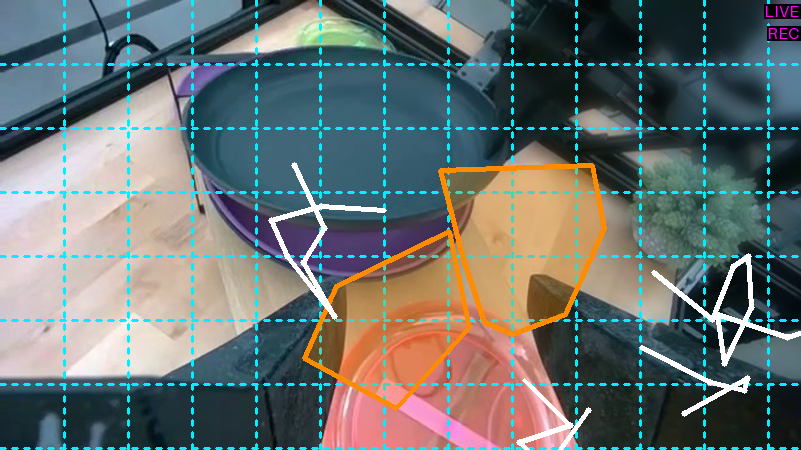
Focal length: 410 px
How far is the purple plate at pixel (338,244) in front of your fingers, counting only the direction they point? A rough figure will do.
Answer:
148 millimetres
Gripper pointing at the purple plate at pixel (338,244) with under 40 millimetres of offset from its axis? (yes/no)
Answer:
no
